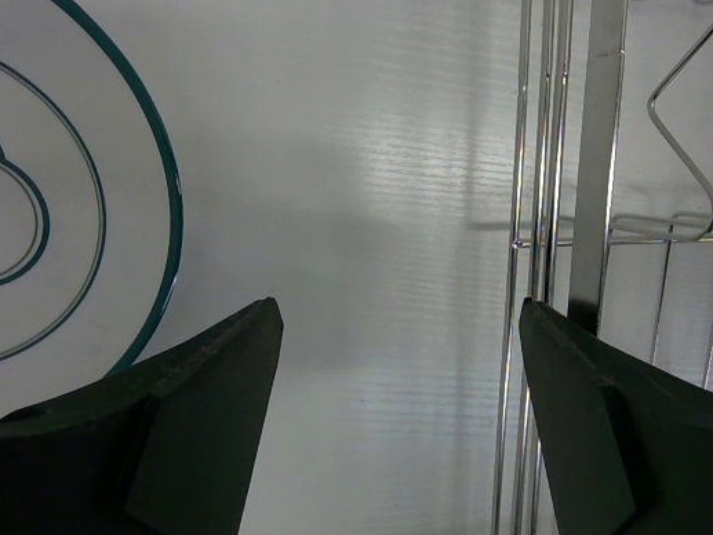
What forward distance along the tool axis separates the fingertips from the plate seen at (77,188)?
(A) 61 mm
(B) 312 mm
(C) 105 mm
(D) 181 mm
A
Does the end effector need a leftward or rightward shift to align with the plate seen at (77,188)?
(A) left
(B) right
A
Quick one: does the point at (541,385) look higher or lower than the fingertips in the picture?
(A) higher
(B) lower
B
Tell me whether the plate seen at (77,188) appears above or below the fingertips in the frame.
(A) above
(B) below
A
